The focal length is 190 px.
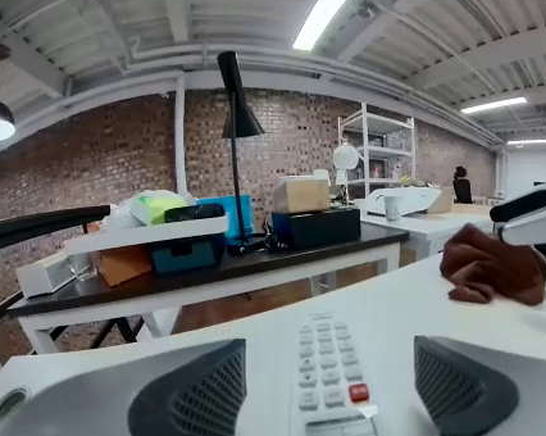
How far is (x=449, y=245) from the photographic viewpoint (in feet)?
0.63

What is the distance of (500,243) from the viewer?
12.2cm

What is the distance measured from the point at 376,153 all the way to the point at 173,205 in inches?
103.02

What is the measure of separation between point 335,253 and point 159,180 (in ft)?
8.28

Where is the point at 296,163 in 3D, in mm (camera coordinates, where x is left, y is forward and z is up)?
(-301, 2632, 745)

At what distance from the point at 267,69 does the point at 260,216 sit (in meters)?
1.99

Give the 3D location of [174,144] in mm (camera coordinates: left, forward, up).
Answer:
(1215, 2361, 899)

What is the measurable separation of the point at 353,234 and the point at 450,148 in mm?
4977

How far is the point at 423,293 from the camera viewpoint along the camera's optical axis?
0.561 ft

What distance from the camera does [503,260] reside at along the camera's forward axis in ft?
0.39

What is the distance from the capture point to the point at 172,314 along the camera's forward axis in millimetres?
1535

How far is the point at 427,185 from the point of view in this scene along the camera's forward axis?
2.726 ft

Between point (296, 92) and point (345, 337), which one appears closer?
point (345, 337)

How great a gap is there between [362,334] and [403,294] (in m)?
0.09

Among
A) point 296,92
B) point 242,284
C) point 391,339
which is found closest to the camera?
point 391,339

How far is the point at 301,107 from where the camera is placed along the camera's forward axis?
2.57m

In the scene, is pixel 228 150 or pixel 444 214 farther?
pixel 228 150

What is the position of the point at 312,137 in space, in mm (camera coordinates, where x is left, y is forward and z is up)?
(-502, 2635, 1133)

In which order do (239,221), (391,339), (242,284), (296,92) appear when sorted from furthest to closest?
(296,92), (239,221), (242,284), (391,339)

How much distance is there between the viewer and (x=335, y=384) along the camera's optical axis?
0.307 ft

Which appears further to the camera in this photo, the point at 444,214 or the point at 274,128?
the point at 274,128

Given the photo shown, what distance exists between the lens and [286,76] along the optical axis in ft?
8.14

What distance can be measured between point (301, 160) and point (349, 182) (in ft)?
2.34
